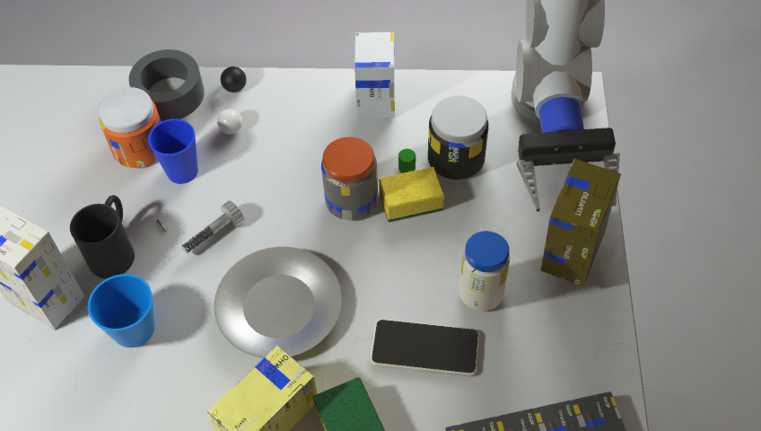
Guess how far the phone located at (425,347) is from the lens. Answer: around 4.3 feet
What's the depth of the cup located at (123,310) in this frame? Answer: around 4.4 feet
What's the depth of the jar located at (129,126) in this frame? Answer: around 4.6 feet
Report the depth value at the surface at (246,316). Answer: around 4.4 feet
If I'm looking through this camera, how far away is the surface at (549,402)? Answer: around 4.1 feet
